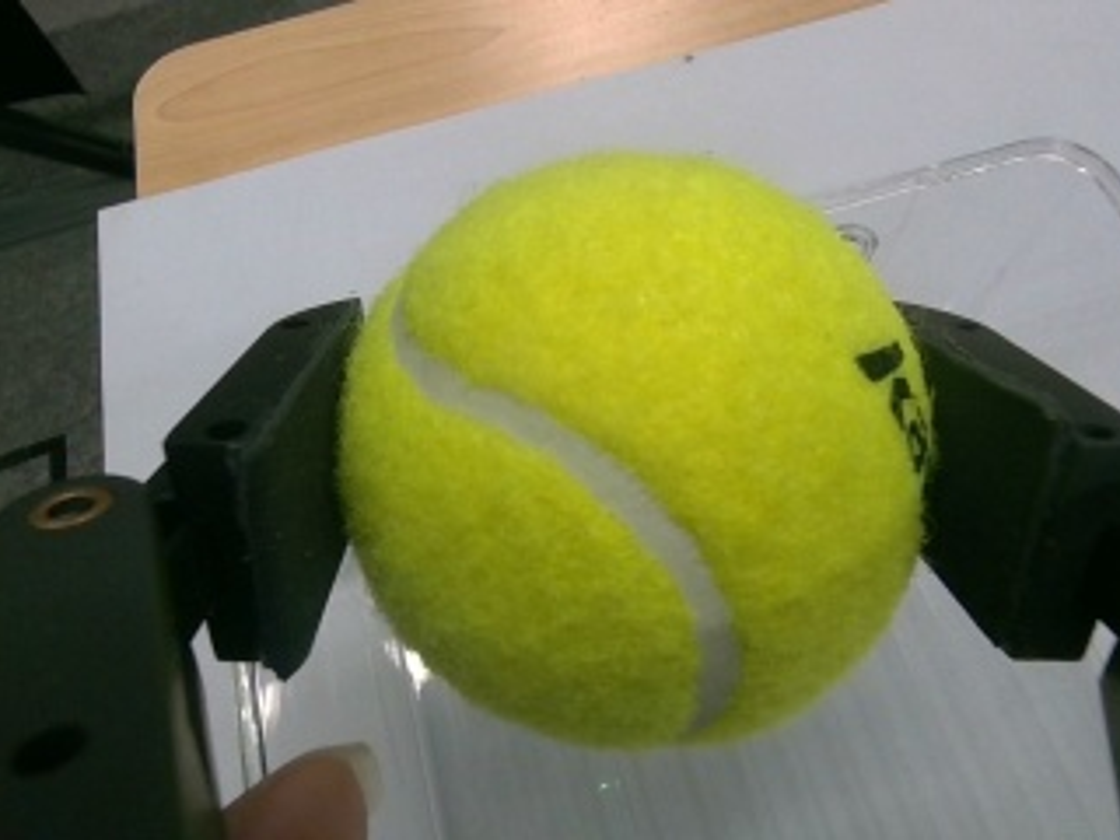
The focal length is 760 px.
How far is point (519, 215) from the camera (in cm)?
8.2
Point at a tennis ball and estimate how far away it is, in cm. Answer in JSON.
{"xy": [635, 446], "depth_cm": 7.2}
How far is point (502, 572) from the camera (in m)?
0.078
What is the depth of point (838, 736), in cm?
16.0
